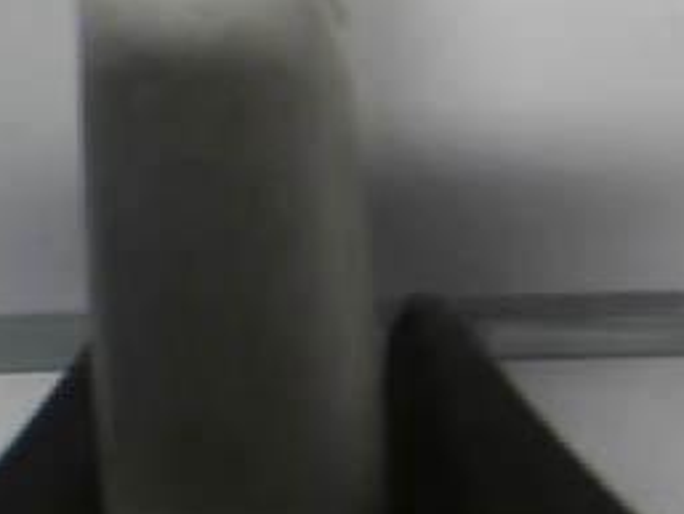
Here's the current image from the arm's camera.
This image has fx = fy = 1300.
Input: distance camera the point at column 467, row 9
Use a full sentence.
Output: From the lens, the point at column 467, row 9 is about 16.2 cm away.
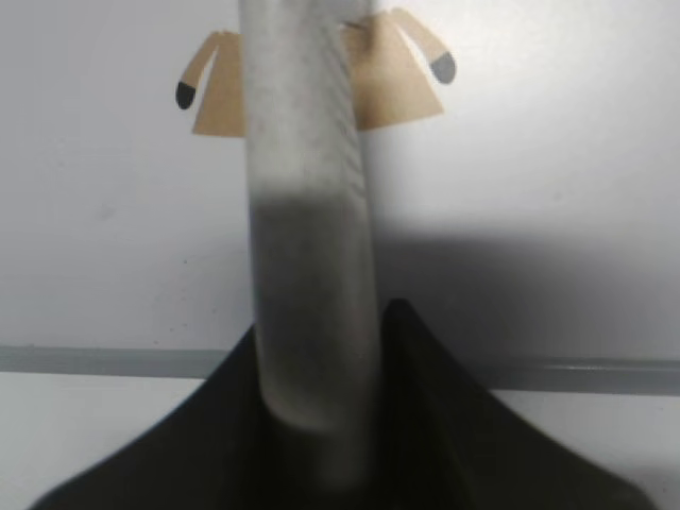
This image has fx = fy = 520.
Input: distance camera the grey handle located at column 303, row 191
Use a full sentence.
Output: From the lens, the grey handle located at column 303, row 191 is about 9.3 cm away.
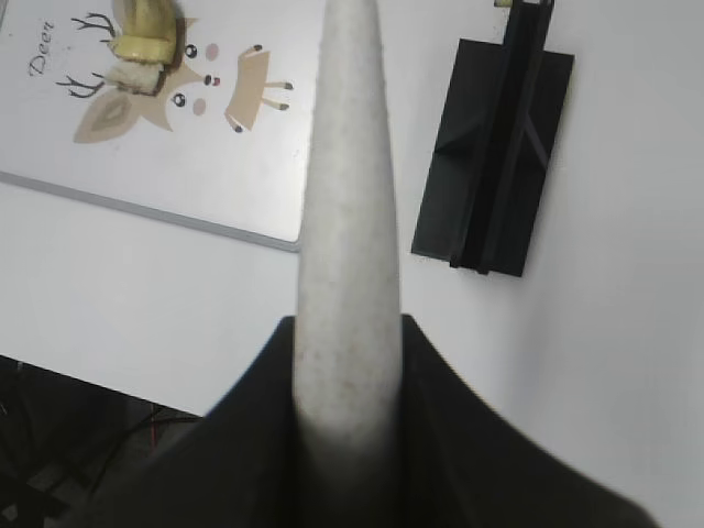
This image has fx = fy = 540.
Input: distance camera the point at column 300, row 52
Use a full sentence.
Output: From the lens, the point at column 300, row 52 is about 41.0 cm away.
